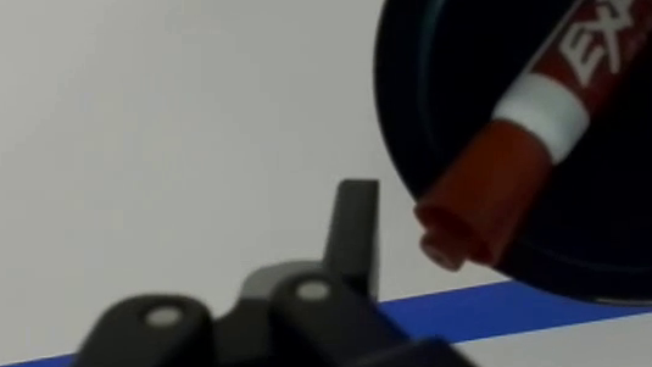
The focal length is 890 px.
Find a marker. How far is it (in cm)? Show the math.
Pixel: (474, 205)
Edges: (553, 30), (623, 78)
Span in the image = √((623 − 553)² + (78 − 30)²) = 85 px
Physical span ≈ 1.6 cm
Distance from the camera = focal length × physical span ÷ span in the image = 890 × 1.6 ÷ 85 = 16.8 cm
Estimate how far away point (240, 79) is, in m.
0.273
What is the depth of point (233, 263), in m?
0.310
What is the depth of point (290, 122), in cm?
28.0
